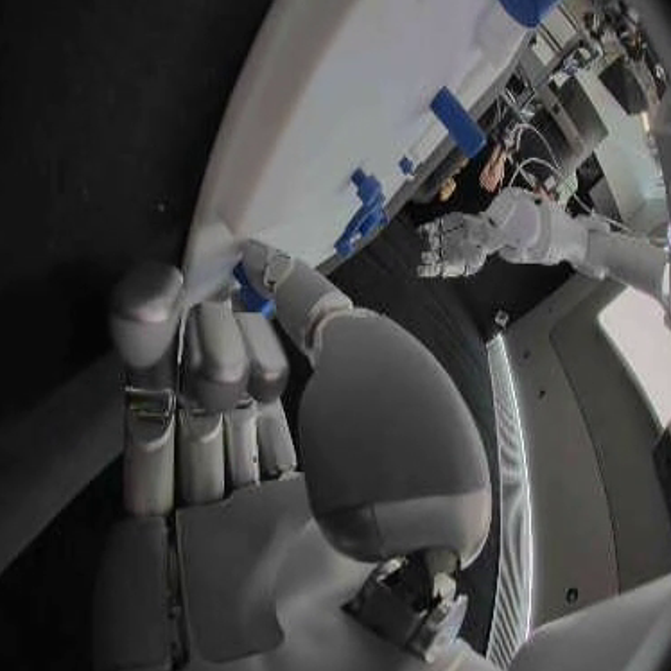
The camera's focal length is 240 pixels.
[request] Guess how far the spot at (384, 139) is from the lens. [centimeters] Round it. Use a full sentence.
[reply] The spot at (384, 139) has a depth from the camera of 12 cm.
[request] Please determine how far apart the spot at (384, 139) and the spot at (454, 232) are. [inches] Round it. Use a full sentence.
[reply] A straight line from the spot at (384, 139) to the spot at (454, 232) would be 14 in long.
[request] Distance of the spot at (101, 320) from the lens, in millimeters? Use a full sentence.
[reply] The z-distance from the camera to the spot at (101, 320) is 65 mm.
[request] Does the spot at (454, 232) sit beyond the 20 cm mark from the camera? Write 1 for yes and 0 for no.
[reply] 1
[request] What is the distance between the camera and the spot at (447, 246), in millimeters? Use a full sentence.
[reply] Relative to the camera, the spot at (447, 246) sits at a depth of 410 mm.
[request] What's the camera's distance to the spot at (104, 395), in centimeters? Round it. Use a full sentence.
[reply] The spot at (104, 395) sits 9 cm from the camera.
